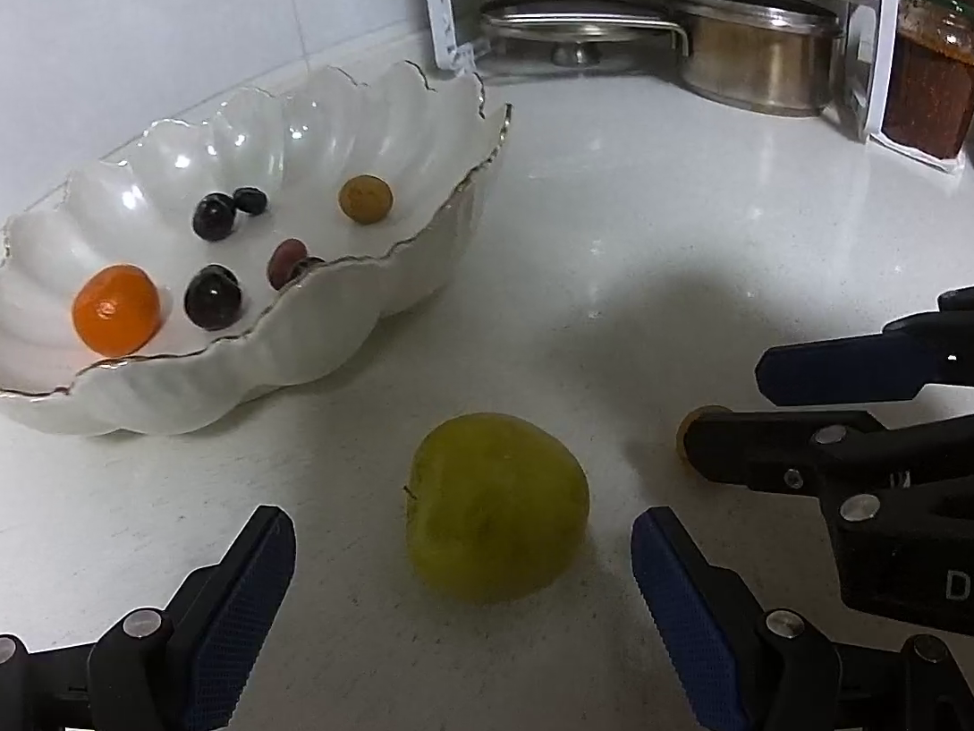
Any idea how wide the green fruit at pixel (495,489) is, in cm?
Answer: 4.3
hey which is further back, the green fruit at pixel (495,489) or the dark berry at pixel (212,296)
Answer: dark berry
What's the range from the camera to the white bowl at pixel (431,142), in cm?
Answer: 26.7
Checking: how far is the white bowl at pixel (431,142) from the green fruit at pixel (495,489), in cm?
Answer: 20.8
